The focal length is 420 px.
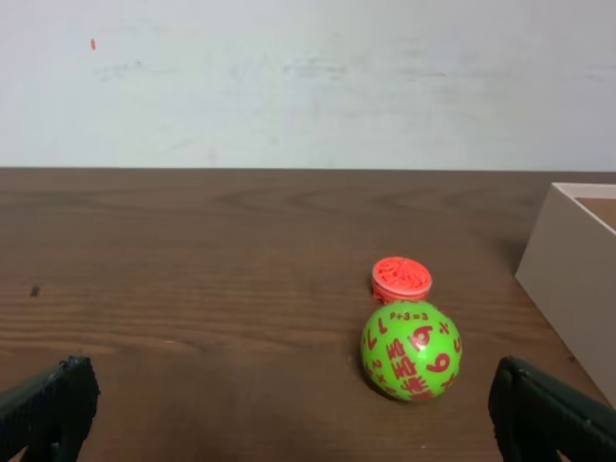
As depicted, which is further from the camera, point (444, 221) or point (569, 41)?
point (569, 41)

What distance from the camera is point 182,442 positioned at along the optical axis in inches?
10.03

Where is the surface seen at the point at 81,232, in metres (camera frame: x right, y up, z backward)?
(-0.251, -0.002, -0.448)

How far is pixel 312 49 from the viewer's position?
0.535 meters

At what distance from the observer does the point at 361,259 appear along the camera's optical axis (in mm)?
433

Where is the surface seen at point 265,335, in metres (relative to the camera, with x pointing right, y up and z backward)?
(-0.035, -0.085, -0.336)

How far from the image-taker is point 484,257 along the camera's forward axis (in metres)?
0.449

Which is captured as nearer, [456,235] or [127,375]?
[127,375]

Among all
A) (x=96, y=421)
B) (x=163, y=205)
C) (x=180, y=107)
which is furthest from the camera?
(x=180, y=107)

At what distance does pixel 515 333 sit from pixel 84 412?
0.351 m

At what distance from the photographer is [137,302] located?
1.180 ft

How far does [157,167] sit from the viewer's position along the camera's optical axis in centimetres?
60.1

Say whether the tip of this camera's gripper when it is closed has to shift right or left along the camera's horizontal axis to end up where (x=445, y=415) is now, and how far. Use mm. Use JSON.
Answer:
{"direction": "right", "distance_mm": 99}

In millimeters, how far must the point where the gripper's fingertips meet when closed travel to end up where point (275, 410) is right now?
204

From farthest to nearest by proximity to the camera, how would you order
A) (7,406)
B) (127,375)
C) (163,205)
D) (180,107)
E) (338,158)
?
1. (338,158)
2. (180,107)
3. (163,205)
4. (127,375)
5. (7,406)

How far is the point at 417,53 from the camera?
549 mm

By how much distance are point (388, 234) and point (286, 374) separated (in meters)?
0.227

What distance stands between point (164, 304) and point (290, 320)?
0.111 m

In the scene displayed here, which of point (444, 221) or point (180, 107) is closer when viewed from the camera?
point (444, 221)

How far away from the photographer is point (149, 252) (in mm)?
424

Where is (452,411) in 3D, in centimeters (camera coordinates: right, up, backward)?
(9.8, -12.3, -28.8)

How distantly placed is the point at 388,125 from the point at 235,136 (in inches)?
8.55

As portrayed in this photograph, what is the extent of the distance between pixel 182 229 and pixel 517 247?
0.373 metres

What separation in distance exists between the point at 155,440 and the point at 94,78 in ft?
1.536

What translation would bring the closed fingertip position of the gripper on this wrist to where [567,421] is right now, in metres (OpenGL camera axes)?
(0.050, 0.002, 0.023)

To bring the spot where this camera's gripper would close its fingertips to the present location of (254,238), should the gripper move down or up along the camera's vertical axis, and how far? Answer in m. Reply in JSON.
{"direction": "up", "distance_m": 0.026}

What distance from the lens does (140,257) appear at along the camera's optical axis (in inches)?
16.32
